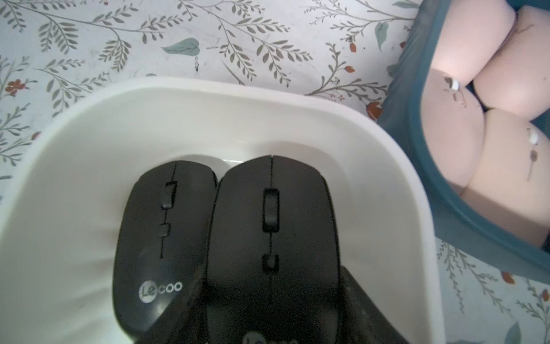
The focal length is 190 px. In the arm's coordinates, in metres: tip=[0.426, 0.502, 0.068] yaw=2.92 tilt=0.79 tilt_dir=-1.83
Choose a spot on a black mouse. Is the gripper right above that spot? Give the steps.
Black mouse: pixel (272, 226)
Spot straight below the gripper: (273, 278)
Error right in the picture ≈ -0.002 m
Error up in the picture ≈ 0.022 m
Picture right, in the arm's axes = (cos(yaw), sin(yaw)) = (cos(2.92), sin(2.92)) = (-0.976, 0.220)
Picture up, in the arm's axes = (-sin(yaw), cos(yaw)) = (-0.220, -0.976)
Move = error right * picture right + error up * picture up = -0.002 * (-0.976, 0.220) + 0.022 * (-0.220, -0.976) = (-0.003, -0.022) m
Goal = tip + move = (0.426, 0.502) + (-0.003, -0.022) = (0.423, 0.480) m
Distance to move = sqrt((-0.003)^2 + (-0.022)^2) = 0.022 m
Lined up (within 0.02 m)? 0.022 >= 0.02, so no
